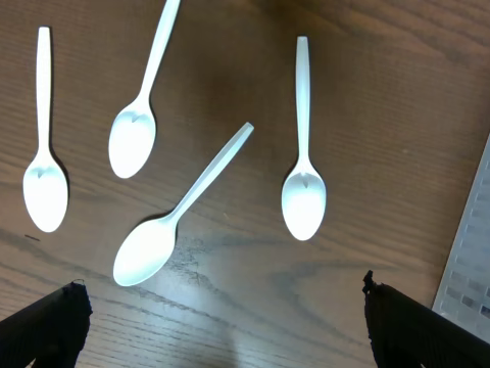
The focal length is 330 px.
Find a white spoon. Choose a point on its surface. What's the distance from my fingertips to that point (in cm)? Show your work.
Where the fingertips would meet: at (220, 302), depth: about 9.5 cm
White spoon: at (45, 182), depth: about 27.5 cm
Forward = object depth - fingertip depth = 27.5 - 9.5 = 18.0 cm
Right of the fingertips: about -14.8 cm
Down from the fingertips: about -3.6 cm
Distance = sqrt(forward^2 + right^2 + down^2) = sqrt(18.0^2 + (-14.8)^2 + (-3.6)^2) = 23.6 cm
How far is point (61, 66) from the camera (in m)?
0.275
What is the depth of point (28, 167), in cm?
27.9
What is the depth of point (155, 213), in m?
0.282
